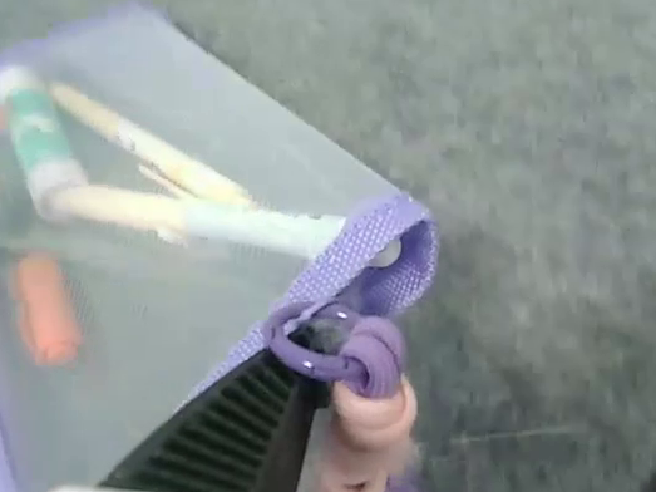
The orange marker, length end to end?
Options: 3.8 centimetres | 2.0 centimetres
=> 3.8 centimetres
